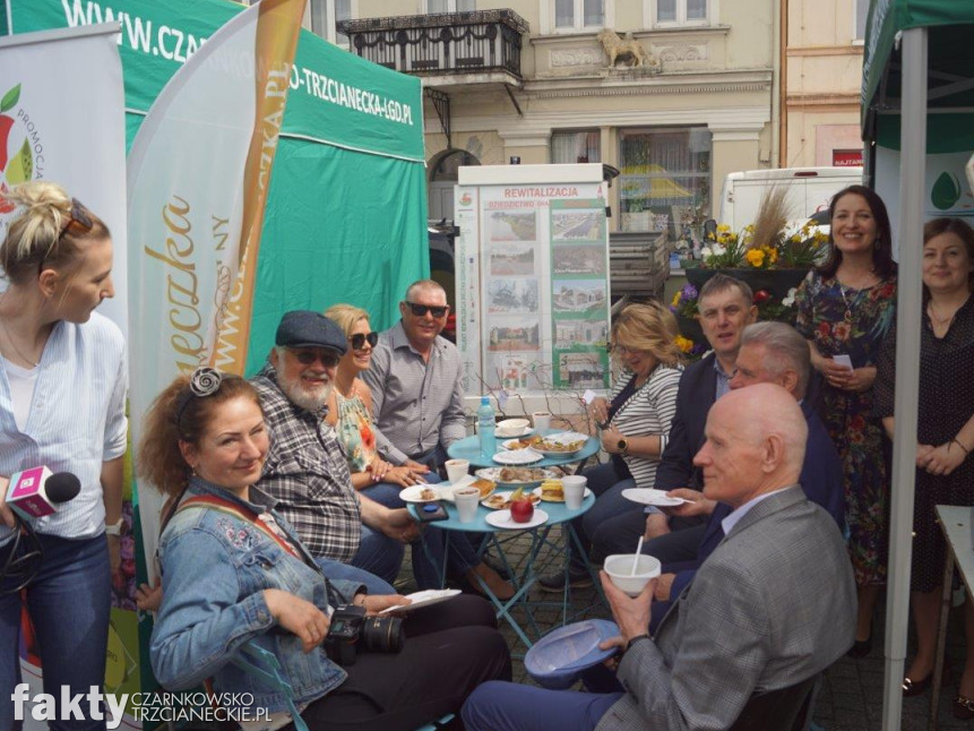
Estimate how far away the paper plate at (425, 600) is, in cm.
277.1
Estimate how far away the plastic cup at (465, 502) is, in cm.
337.1
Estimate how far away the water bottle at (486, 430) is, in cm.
435.5
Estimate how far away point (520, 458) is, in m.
4.230
